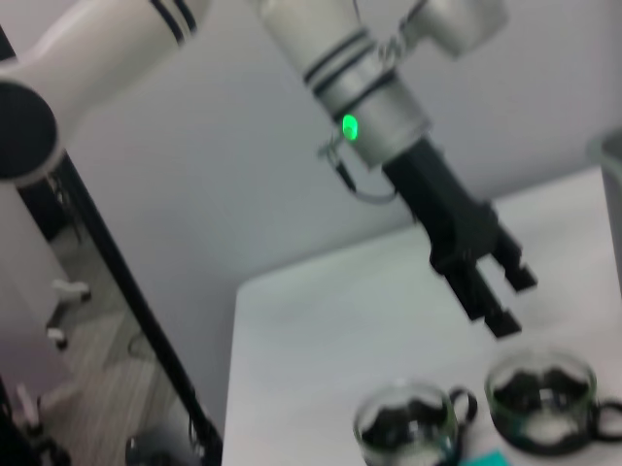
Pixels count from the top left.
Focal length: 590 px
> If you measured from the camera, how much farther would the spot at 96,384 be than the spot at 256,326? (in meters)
1.401 m
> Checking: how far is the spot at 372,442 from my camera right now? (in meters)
0.445 m
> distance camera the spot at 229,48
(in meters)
0.712 m
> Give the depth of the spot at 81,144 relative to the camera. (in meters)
0.742 m
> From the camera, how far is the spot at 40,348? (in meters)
2.091 m
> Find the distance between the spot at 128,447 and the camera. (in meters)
1.557 m
